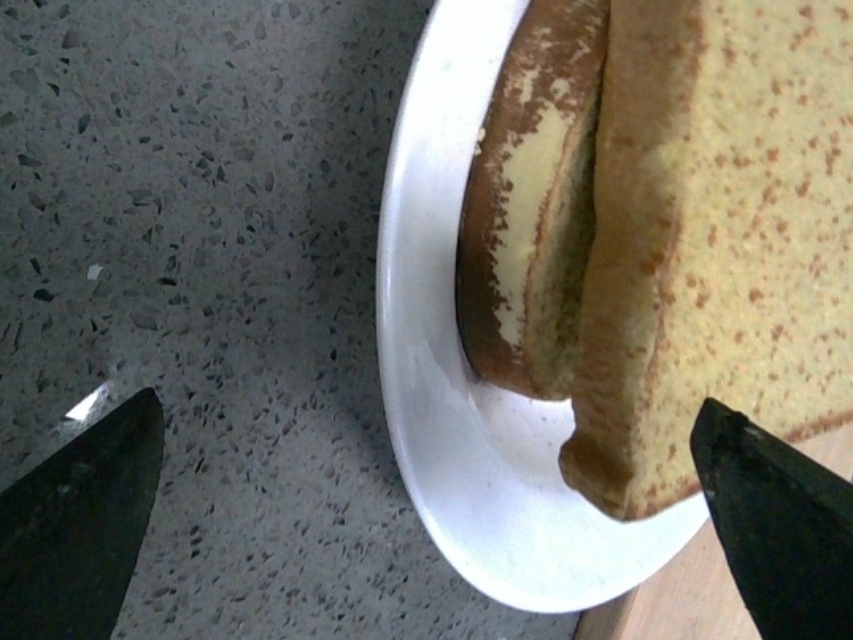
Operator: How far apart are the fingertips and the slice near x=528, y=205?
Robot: 47mm.
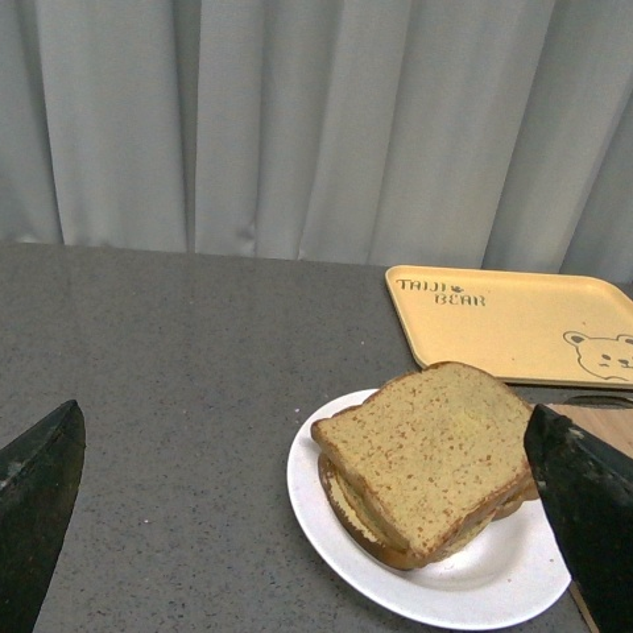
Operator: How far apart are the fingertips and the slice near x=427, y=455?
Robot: 288mm.
